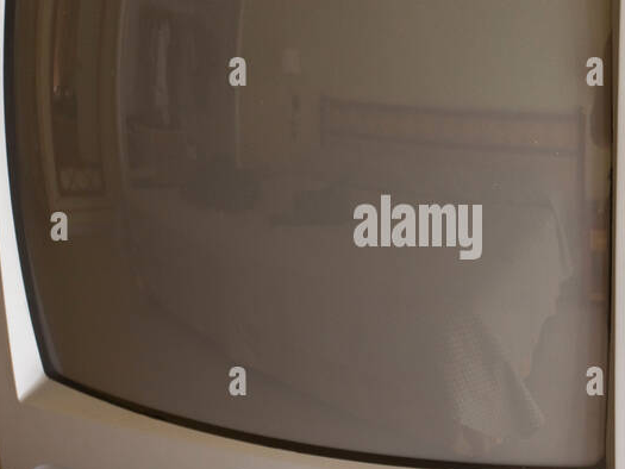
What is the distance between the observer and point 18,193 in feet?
3.67

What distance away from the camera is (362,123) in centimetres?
92

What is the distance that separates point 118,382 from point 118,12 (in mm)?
310

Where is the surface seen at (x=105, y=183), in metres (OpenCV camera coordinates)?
(-0.17, -0.04, 1.06)

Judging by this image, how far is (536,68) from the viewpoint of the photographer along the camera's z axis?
2.83ft

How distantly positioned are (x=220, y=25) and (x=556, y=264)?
0.30 metres

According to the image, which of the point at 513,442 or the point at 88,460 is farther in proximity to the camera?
the point at 88,460

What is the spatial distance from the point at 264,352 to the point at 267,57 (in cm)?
23

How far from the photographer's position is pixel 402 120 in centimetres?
91

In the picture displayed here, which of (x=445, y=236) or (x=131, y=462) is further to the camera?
(x=131, y=462)

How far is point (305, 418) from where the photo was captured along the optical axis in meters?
1.00

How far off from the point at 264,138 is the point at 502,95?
0.19 metres

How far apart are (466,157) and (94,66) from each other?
32cm

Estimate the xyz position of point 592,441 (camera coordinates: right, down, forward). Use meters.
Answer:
(0.20, 0.15, 0.91)

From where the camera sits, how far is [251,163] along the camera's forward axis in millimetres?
969

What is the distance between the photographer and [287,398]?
101 centimetres

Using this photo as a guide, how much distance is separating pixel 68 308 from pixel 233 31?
307 mm

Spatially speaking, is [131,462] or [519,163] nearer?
[519,163]

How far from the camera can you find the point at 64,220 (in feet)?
3.59

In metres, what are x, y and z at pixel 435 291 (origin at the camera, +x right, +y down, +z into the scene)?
(0.09, 0.04, 0.93)

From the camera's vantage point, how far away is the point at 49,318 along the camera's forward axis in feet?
3.74
